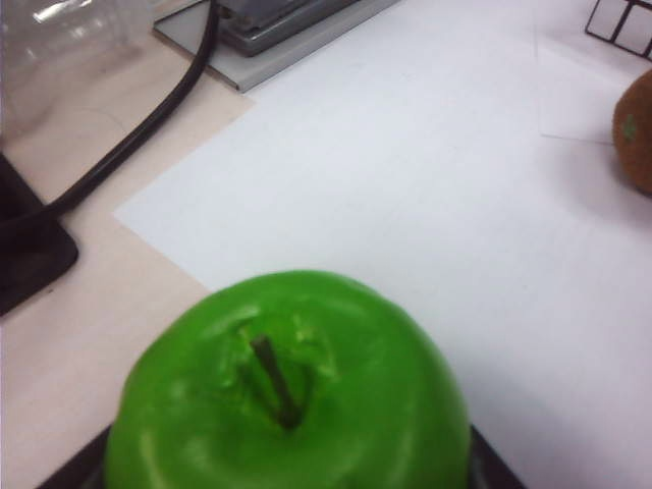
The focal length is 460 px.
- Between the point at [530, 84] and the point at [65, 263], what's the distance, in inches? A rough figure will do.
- Approx. 9 in
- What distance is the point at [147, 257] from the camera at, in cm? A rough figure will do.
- Approx. 19 cm
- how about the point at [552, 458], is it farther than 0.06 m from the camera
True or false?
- True
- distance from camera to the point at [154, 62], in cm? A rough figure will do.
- Approx. 27 cm
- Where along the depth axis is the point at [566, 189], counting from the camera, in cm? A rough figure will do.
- Approx. 21 cm
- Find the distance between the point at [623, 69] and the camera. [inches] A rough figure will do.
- Approx. 10 in
